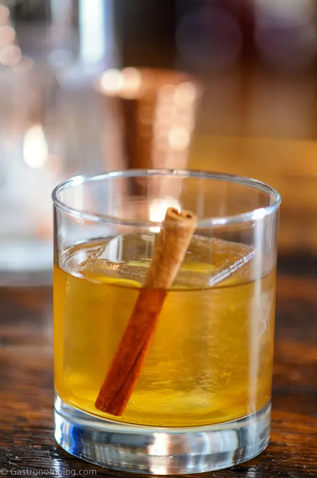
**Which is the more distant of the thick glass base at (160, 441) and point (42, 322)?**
point (42, 322)

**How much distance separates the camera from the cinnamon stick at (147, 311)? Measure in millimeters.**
about 379 mm

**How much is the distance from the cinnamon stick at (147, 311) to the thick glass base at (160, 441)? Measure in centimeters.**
about 4.7 cm

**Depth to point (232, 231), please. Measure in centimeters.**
about 38.0 cm

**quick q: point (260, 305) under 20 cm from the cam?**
no

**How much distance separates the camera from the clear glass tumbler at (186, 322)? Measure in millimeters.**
about 379 mm

